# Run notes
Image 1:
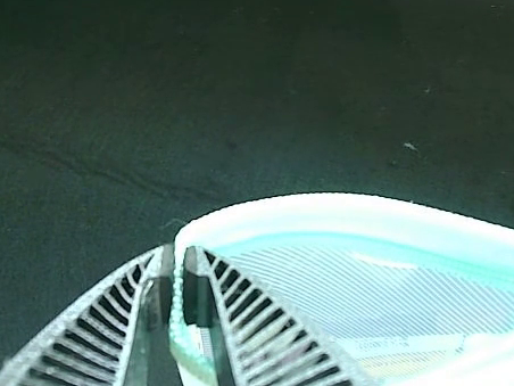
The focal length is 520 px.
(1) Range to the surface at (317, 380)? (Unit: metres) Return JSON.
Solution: {"result_m": 0.089}
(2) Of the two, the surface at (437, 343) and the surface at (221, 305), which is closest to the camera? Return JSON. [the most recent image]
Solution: {"result": "surface at (221, 305)"}
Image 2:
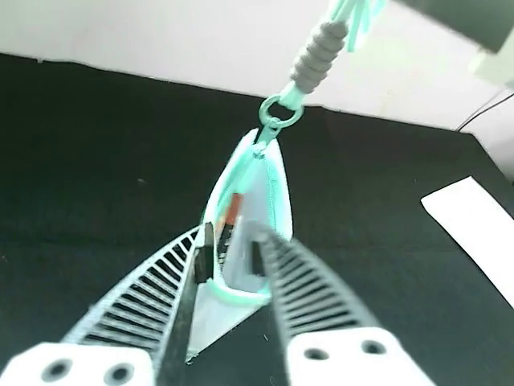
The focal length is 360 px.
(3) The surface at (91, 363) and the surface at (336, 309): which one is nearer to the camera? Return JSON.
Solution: {"result": "surface at (91, 363)"}
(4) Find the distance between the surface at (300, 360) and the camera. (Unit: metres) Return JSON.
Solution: {"result_m": 0.074}
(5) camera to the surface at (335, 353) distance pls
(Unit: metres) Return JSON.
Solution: {"result_m": 0.076}
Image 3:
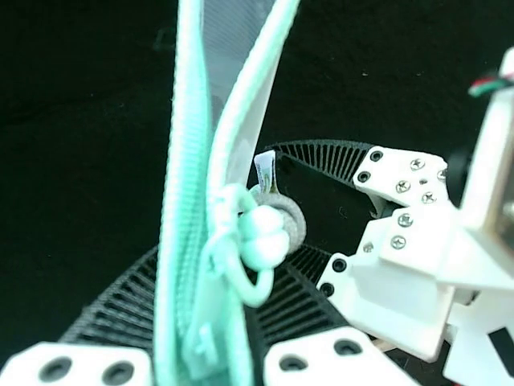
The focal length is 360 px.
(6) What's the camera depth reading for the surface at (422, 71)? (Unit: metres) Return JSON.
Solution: {"result_m": 0.296}
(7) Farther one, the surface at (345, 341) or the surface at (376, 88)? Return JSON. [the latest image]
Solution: {"result": "surface at (376, 88)"}
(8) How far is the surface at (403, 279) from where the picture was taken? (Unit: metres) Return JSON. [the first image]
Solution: {"result_m": 0.179}
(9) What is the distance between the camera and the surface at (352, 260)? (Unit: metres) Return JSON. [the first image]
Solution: {"result_m": 0.178}
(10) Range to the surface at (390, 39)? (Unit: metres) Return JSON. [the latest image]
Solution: {"result_m": 0.307}
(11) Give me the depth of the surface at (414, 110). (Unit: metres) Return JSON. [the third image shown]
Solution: {"result_m": 0.292}
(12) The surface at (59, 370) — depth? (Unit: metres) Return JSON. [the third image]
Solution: {"result_m": 0.076}
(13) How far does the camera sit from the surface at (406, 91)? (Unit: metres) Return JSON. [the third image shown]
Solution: {"result_m": 0.296}
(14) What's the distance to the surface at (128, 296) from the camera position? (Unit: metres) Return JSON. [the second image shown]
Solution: {"result_m": 0.100}
